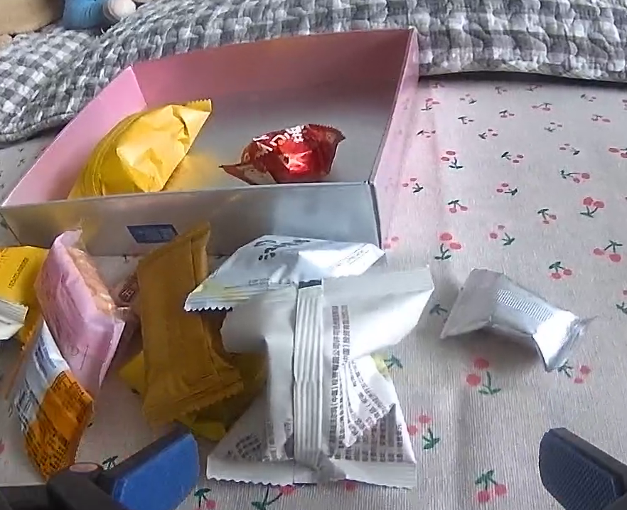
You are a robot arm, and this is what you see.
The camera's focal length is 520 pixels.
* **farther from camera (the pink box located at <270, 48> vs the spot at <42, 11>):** The spot at <42, 11>.
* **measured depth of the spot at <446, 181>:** 0.293 meters.
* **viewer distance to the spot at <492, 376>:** 0.194 meters.
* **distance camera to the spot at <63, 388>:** 0.202 meters.
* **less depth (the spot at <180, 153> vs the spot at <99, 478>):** The spot at <99, 478>.
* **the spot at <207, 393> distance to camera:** 0.184 meters.
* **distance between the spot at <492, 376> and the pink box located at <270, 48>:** 0.310 meters.
